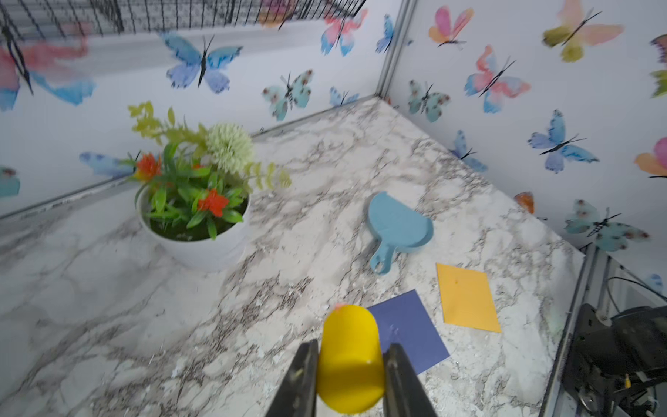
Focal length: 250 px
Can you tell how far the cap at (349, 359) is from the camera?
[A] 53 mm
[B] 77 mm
[B]

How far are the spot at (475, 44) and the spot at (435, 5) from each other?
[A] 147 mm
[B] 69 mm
[A]

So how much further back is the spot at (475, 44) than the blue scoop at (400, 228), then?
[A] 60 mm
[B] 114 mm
[B]

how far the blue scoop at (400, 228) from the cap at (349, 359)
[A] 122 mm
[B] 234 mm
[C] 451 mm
[C]

